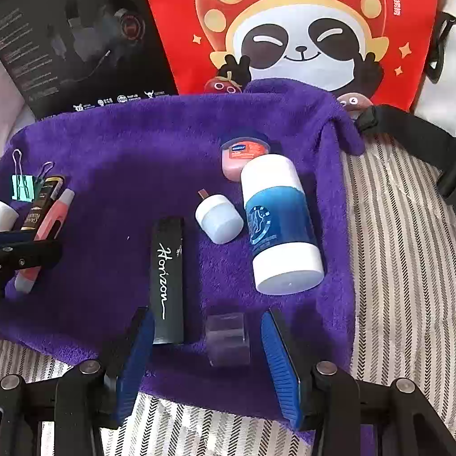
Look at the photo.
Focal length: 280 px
[request] On the horizontal interval spanning the centers of the pink tube and the white USB plug, which end, right or left, is the white USB plug at?
(A) right (B) left
[reply] A
[request] Which side of the pink Vaseline jar, left or right, should a spoon go if it must sit between the pink Vaseline jar and the pink tube in the picture?
(A) right (B) left
[reply] B
[request] Is it untrue that the pink Vaseline jar is not left of the black Horizon bar?
(A) no (B) yes
[reply] A
